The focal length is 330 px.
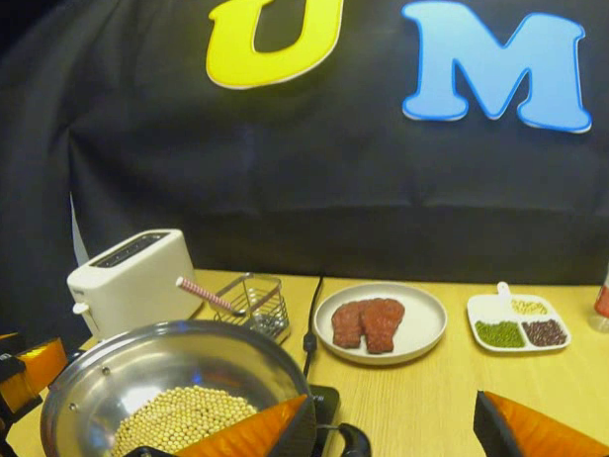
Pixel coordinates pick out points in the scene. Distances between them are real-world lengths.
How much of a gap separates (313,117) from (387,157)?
0.524ft

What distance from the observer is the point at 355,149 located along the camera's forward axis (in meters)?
0.549

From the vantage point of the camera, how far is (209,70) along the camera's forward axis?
1.877 feet

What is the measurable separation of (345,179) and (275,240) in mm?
205

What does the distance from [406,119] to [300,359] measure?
0.465 metres

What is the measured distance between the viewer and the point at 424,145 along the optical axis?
19.90 inches

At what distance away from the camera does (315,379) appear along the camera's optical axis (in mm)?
357

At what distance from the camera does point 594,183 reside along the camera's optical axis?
395 mm

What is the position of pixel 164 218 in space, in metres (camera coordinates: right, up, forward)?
(-0.352, 0.039, 0.741)

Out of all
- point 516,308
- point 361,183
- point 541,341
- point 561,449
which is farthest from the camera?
point 361,183

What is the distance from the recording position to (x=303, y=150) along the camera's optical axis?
582mm

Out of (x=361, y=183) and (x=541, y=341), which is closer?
(x=541, y=341)

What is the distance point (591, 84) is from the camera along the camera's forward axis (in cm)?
34.8

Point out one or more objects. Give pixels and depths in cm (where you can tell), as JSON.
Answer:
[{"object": "divided dish", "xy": [518, 323], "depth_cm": 38.4}, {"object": "wire basket", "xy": [256, 302]}]

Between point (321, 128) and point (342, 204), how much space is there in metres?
0.166

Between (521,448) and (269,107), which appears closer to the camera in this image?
(521,448)

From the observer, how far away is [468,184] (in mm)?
495

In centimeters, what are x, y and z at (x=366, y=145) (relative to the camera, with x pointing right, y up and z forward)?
(10.1, 16.7, 54.0)
